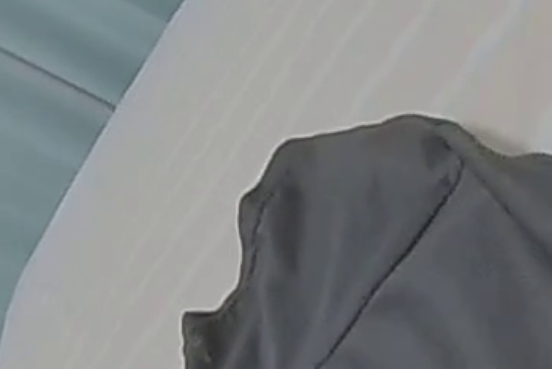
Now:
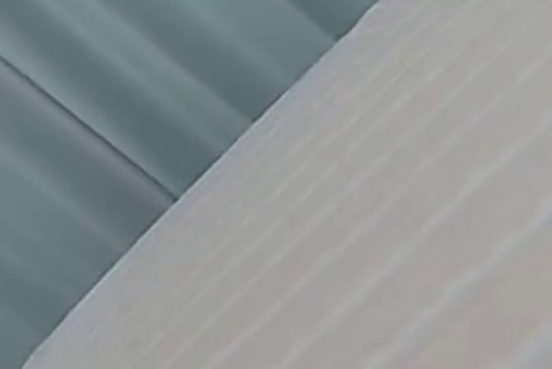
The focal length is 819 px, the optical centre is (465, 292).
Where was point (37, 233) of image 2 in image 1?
[6, 173]
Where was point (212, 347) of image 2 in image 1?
[174, 154]
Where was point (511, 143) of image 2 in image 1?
out of view
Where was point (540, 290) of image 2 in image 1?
out of view
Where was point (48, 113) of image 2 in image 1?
out of view
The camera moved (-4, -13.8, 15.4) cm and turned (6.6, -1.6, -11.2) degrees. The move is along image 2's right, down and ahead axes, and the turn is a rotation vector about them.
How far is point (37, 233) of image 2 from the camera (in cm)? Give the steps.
Same point in image 1: (6, 173)
Lens distortion: too large to triangulate
Depth ≈ 156.1 cm
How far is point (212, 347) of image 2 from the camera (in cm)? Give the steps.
Same point in image 1: (174, 154)
Lens distortion: too large to triangulate
Depth ≈ 62.1 cm
